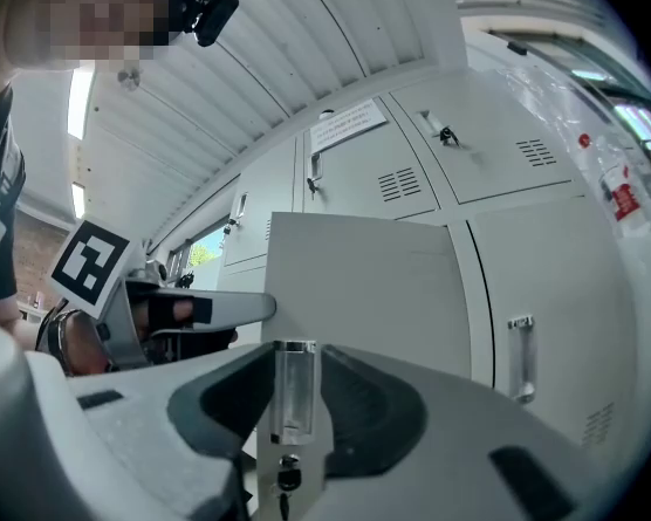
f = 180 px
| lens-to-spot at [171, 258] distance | 2.83 m |
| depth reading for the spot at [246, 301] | 0.12 m |
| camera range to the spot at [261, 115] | 1.25 m |
